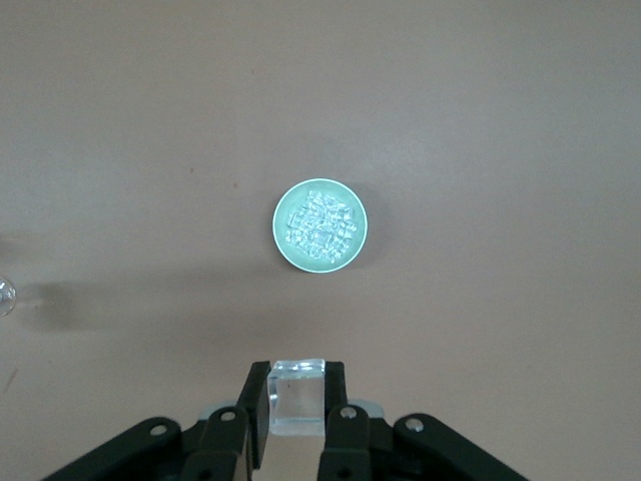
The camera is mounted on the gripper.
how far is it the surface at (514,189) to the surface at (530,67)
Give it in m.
roughly 0.183 m
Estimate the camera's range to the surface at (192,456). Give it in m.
roughly 0.092 m
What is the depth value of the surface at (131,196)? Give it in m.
roughly 0.600 m
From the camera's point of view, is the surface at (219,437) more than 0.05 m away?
yep
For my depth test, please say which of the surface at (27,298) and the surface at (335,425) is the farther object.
the surface at (27,298)
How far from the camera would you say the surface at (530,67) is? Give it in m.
roughly 0.577 m
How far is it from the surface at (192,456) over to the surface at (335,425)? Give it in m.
roughly 0.040 m
